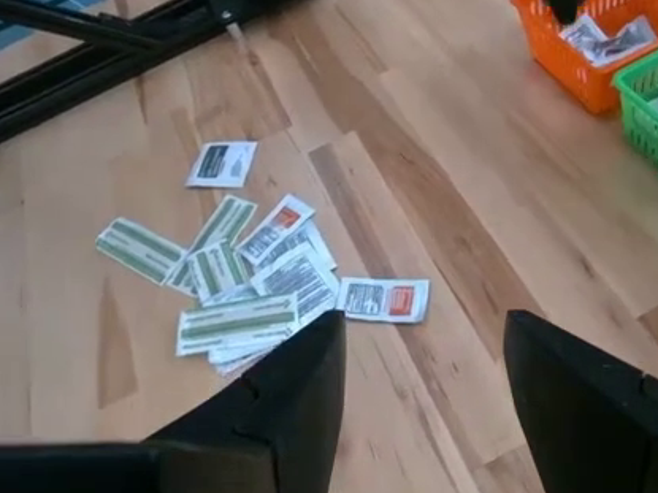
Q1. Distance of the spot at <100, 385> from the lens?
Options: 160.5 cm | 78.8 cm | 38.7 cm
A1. 38.7 cm

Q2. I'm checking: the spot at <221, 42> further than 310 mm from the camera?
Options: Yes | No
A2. Yes

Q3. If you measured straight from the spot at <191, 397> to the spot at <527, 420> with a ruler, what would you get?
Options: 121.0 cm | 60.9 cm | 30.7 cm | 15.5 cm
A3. 30.7 cm

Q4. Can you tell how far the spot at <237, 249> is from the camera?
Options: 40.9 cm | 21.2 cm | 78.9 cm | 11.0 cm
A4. 40.9 cm

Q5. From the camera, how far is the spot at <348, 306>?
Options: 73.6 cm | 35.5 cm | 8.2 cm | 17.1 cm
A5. 35.5 cm

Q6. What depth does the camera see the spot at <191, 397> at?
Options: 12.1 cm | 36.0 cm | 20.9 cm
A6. 36.0 cm

